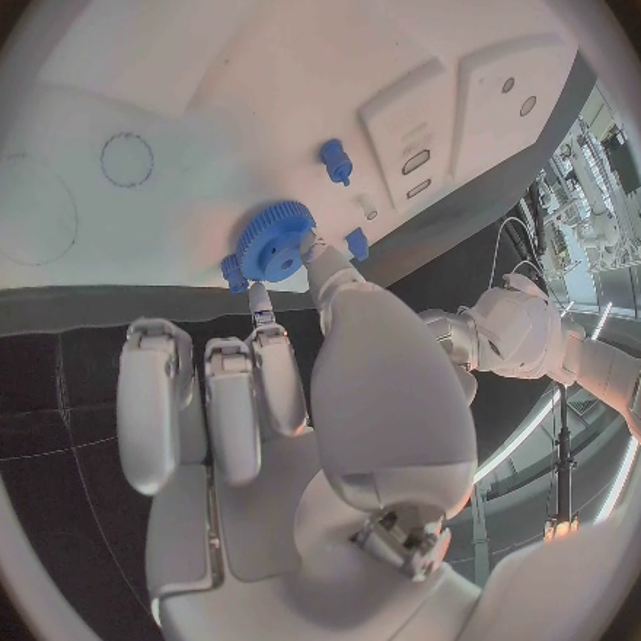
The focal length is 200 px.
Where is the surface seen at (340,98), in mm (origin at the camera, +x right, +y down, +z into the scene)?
(10, -84, 70)

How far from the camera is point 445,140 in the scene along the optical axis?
10.7cm

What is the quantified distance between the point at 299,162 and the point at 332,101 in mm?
34

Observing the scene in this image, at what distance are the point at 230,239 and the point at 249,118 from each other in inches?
2.95

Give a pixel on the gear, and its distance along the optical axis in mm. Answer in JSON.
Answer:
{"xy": [274, 242], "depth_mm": 125}

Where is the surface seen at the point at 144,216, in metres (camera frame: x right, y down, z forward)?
(-0.091, -0.043, 0.072)

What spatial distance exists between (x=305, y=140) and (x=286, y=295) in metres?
0.194

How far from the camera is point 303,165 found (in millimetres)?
101

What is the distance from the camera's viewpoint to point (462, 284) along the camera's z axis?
0.573 m

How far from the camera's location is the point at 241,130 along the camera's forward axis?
0.066 m

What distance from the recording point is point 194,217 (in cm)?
9.4

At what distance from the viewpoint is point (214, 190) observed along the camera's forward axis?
0.086 m

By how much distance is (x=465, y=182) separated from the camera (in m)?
0.173

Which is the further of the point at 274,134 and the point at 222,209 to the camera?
the point at 222,209

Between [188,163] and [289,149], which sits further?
[289,149]

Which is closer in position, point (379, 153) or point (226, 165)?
point (226, 165)

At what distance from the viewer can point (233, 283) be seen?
0.463 feet

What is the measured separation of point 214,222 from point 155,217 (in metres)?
0.037
